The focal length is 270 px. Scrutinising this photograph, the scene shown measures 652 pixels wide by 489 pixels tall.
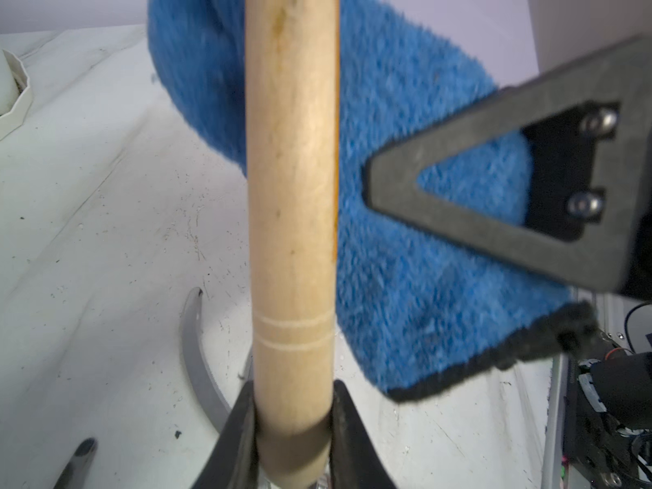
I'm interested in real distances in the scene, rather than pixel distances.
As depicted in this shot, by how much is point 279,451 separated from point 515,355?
0.075 metres

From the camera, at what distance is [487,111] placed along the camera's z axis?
8.2 cm

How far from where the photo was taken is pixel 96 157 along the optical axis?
0.825 feet

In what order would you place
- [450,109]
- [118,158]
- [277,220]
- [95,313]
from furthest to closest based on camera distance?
[118,158]
[95,313]
[450,109]
[277,220]

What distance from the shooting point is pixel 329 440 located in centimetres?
7.8

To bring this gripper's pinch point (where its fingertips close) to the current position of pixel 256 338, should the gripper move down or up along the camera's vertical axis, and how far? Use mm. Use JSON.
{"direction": "up", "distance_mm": 26}

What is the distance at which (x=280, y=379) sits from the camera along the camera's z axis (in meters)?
0.068

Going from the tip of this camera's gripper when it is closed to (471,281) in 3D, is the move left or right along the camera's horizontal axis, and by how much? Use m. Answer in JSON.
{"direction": "right", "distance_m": 0.053}

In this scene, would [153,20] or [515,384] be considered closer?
[153,20]

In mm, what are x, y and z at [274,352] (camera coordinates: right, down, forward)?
(-13, 25, 67)

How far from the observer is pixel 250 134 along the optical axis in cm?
6.1

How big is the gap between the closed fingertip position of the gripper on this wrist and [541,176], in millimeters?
106

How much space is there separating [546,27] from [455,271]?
0.112m

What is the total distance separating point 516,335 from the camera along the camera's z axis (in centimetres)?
9.1

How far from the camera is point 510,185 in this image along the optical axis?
0.319ft

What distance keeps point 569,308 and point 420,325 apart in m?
0.049

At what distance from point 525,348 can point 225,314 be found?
0.666ft

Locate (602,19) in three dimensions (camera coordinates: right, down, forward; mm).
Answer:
(98, -75, 108)

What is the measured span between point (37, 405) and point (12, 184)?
17.7cm

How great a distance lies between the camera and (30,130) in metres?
0.237

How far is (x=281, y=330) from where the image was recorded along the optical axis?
0.217 ft

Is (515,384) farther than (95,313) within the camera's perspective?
Yes

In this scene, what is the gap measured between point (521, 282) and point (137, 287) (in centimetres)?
24.5

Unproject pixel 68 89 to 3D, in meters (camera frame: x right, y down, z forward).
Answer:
(-0.292, -0.165, 0.278)

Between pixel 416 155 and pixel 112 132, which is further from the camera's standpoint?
pixel 112 132

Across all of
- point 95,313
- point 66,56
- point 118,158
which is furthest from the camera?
point 66,56

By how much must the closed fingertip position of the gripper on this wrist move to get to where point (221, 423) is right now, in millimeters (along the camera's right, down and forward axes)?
(-64, 69, 93)
